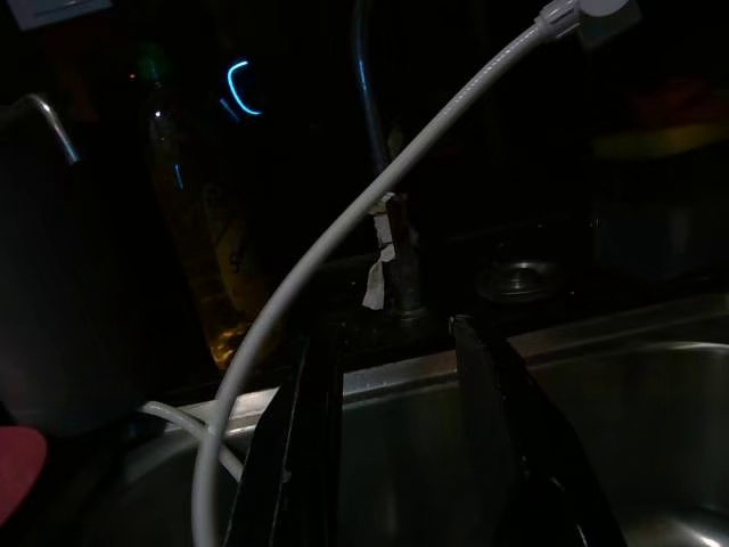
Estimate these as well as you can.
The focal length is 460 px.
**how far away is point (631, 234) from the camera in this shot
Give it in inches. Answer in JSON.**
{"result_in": 15.6}

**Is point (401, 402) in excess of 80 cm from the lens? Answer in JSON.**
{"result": false}

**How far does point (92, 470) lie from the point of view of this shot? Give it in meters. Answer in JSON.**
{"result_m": 0.332}

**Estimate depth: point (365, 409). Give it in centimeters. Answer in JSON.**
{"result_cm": 33.4}

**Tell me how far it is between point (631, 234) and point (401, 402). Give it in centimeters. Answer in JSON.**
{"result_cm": 24.7}

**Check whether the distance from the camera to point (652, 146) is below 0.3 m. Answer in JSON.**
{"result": false}

